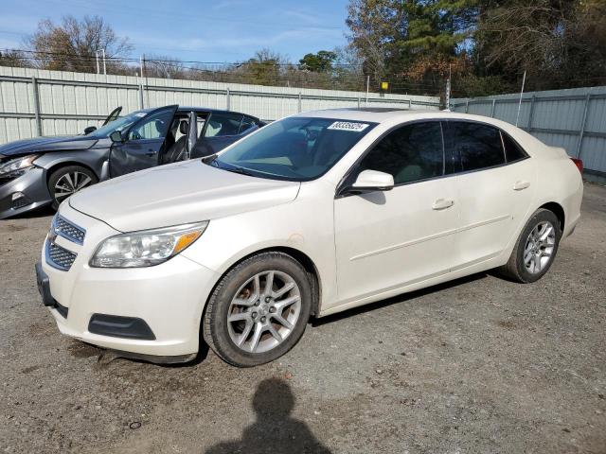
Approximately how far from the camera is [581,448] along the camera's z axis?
7.82ft

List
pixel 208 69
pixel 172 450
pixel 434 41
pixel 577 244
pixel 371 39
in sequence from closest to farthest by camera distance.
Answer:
pixel 172 450
pixel 577 244
pixel 208 69
pixel 434 41
pixel 371 39

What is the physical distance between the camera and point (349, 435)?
2.44m

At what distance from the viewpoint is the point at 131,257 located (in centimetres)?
264

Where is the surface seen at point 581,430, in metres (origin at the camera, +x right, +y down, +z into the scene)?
(1.45, 1.06, 2.52)

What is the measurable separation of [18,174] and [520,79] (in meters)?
22.5

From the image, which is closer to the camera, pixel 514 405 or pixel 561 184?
pixel 514 405

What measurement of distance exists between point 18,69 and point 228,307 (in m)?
14.7

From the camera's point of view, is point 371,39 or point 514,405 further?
point 371,39

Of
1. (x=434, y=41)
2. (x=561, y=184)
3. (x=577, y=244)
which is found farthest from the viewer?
(x=434, y=41)

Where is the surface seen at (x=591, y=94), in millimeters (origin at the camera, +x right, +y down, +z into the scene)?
(7330, -3382, 12289)

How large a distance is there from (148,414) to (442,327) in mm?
2194

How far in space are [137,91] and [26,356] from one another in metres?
14.2

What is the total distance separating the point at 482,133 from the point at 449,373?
2.13 meters

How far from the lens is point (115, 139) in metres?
6.97

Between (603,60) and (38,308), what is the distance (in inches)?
832

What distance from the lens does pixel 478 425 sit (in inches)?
100.0

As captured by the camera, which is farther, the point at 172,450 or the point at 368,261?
the point at 368,261

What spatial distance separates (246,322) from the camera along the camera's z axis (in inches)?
116

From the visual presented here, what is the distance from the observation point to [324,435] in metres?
2.44

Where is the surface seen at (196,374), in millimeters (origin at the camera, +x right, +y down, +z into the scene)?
(-656, 907, 2977)

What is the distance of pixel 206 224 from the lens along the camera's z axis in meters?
2.73

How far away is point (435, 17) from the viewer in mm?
31438
